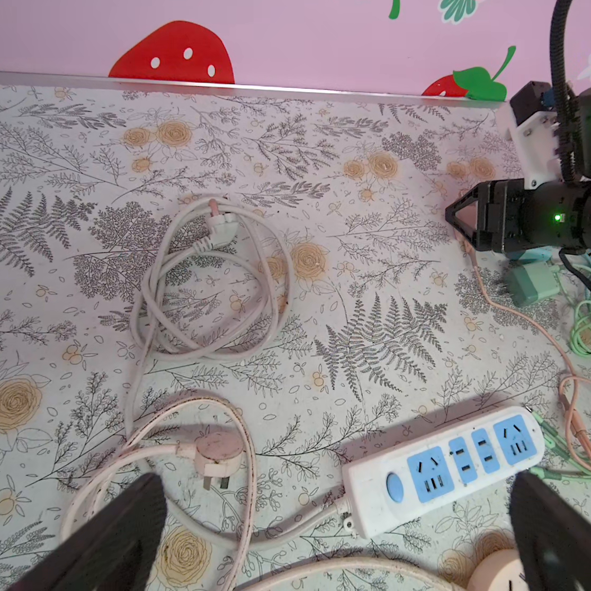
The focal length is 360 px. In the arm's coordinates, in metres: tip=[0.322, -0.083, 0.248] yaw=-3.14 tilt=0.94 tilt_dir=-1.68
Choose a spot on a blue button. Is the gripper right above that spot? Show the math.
Blue button: at (395, 490)
Where the gripper would land: (292, 487)
Gap right in the image ~ 0.083 m
Gap up in the image ~ -0.003 m
Image right, in the arm's axes = (cos(yaw), sin(yaw)) = (cos(-3.14), sin(-3.14)) = (-1.000, -0.002)
Image up, in the arm's axes = (-sin(yaw), cos(yaw)) = (0.002, -1.000)
Move = gap right * image right + gap up * image up = 0.083 * (-1.000, -0.002) + (-0.003) * (0.002, -1.000) = (-0.083, 0.003) m
New position = tip + move = (0.322, -0.083) + (-0.083, 0.003) = (0.239, -0.080) m
Length of the move = sqrt((-0.083)**2 + 0.003**2) = 0.083 m
Lined up (within 0.02 m)? 0.083 >= 0.02, so no
